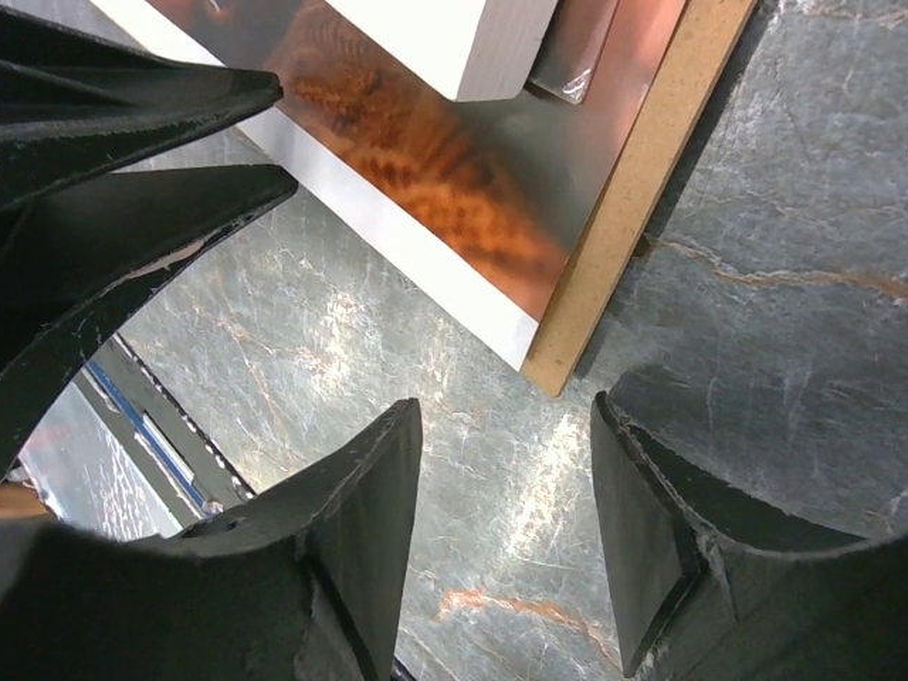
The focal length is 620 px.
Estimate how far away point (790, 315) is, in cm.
11.6
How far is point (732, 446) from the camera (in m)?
0.133
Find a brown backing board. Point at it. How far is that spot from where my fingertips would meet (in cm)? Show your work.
Where the fingertips would meet: at (505, 411), depth ~ 15.0 cm
Brown backing board: at (650, 138), depth ~ 11.9 cm
Forward = object depth - fingertip depth = 11.9 - 15.0 = -3.1 cm
Right of the fingertips ~ 2.9 cm
Down from the fingertips ~ -5.7 cm
Distance = sqrt(forward**2 + right**2 + down**2) = sqrt((-3.1)**2 + 2.9**2 + (-5.7)**2) = 7.1 cm
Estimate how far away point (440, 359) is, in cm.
18.8
